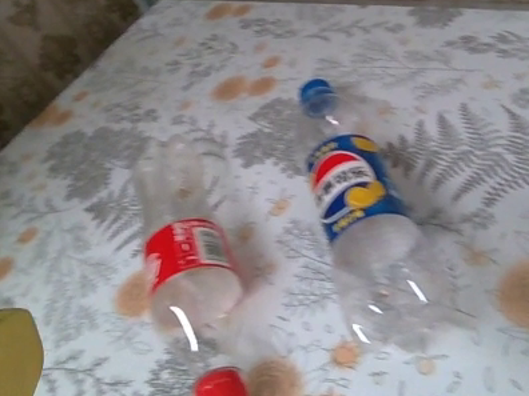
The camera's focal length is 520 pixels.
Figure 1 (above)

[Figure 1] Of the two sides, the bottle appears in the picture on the right.
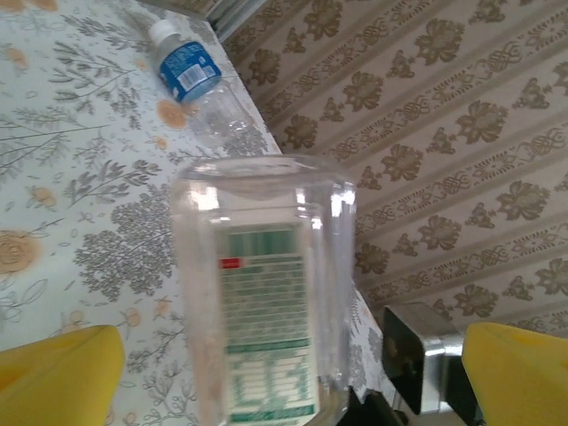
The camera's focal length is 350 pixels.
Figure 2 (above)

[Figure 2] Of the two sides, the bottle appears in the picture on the left.
